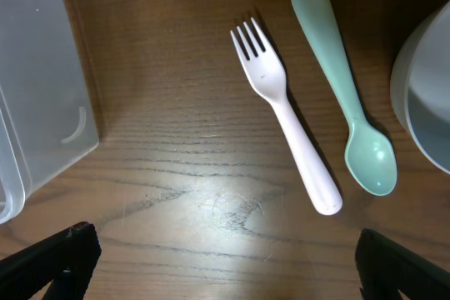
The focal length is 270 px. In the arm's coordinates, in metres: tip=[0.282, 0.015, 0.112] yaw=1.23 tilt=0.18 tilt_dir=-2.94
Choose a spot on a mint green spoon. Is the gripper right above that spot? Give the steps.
Mint green spoon: at (369, 153)
Going straight down, the gripper lands at: (238, 149)
Error right in the picture: about 0.096 m
Error up in the picture: about 0.002 m
Picture right, in the arm's axes = (cos(yaw), sin(yaw)) = (cos(1.23), sin(1.23)) = (0.334, 0.942)
Picture up, in the arm's axes = (-sin(yaw), cos(yaw)) = (-0.942, 0.334)
Move = error right * picture right + error up * picture up = 0.096 * (0.334, 0.942) + 0.002 * (-0.942, 0.334) = (0.030, 0.091) m
Target = tip + move = (0.282, 0.015) + (0.030, 0.091) = (0.312, 0.106) m
Distance to move = sqrt(0.030^2 + 0.091^2) = 0.096 m
Lined up (within 0.02 m)? 0.096 >= 0.02, so no
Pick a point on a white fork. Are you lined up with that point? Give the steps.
White fork: at (262, 66)
Going straight down, the gripper lands at: (238, 149)
Error right in the picture: about 0.016 m
Error up in the picture: about 0.063 m
Picture right, in the arm's axes = (cos(yaw), sin(yaw)) = (cos(1.23), sin(1.23)) = (0.334, 0.942)
Picture up, in the arm's axes = (-sin(yaw), cos(yaw)) = (-0.942, 0.334)
Move = error right * picture right + error up * picture up = 0.016 * (0.334, 0.942) + 0.063 * (-0.942, 0.334) = (-0.054, 0.036) m
Target = tip + move = (0.282, 0.015) + (-0.054, 0.036) = (0.228, 0.051) m
Distance to move = sqrt((-0.054)^2 + 0.036^2) = 0.065 m
Lined up (within 0.02 m)? 0.065 >= 0.02, so no
